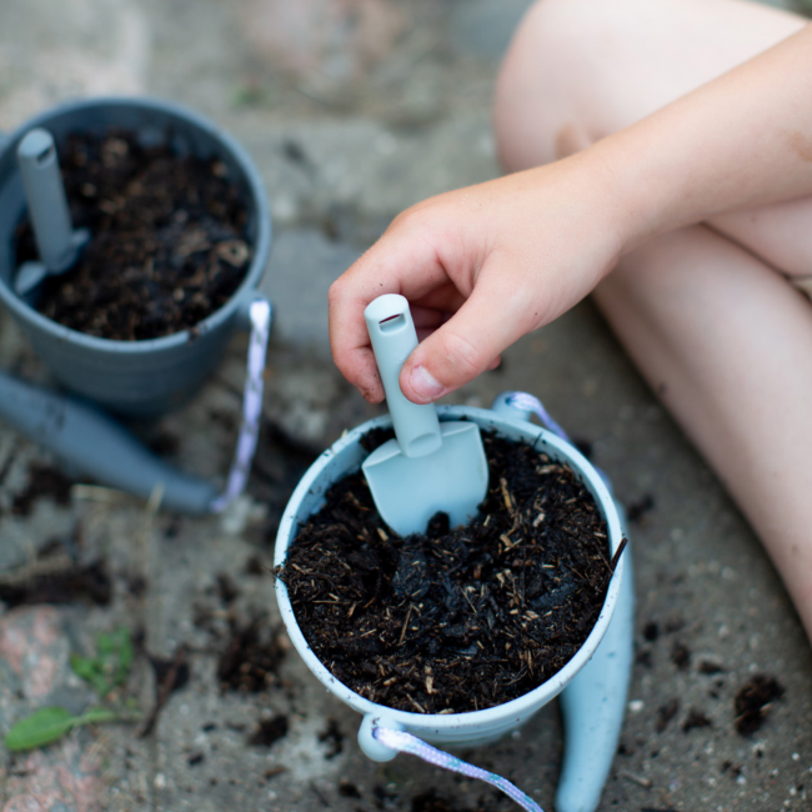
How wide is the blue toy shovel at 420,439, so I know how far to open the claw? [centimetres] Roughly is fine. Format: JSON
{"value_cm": 4}
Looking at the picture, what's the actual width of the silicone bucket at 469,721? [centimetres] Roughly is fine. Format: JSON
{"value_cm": 12}
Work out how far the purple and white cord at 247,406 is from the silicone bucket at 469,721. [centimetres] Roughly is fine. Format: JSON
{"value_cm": 18}
